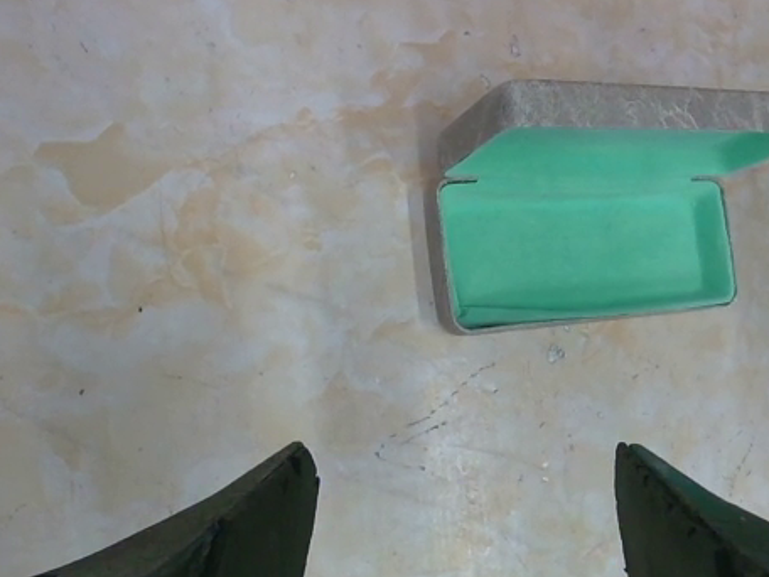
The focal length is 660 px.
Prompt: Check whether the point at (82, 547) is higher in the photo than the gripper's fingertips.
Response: no

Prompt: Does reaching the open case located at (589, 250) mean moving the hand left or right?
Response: right

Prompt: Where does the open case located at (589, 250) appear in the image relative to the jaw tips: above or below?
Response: above

